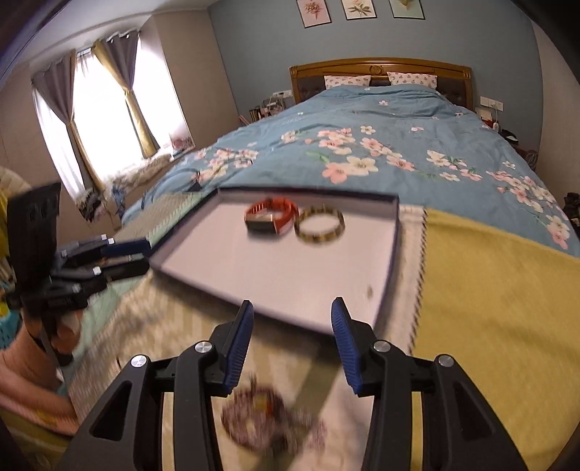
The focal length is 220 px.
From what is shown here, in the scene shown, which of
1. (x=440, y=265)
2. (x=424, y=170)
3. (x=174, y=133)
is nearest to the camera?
(x=440, y=265)

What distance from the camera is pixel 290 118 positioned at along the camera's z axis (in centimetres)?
120.1

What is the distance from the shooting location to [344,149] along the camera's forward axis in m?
0.587

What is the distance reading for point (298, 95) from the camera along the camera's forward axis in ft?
6.404

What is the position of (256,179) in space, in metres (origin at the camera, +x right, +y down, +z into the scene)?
(-0.091, -0.187, 0.560)

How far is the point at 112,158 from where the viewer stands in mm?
1689

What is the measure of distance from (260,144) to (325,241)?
2.994ft

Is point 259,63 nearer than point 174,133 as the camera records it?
Yes

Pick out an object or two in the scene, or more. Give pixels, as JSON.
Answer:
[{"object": "blurred beaded bracelet", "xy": [268, 417]}]

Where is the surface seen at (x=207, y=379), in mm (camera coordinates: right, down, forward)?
(-29, 44, 63)

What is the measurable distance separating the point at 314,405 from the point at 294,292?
10.9 centimetres

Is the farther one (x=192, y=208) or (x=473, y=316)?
(x=192, y=208)

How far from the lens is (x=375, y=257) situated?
224 mm

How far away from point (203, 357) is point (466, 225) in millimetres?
293

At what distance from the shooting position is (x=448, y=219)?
22.4 cm

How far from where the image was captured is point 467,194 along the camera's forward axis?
391mm

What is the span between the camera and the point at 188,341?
0.636 ft

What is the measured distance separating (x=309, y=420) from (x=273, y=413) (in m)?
0.028
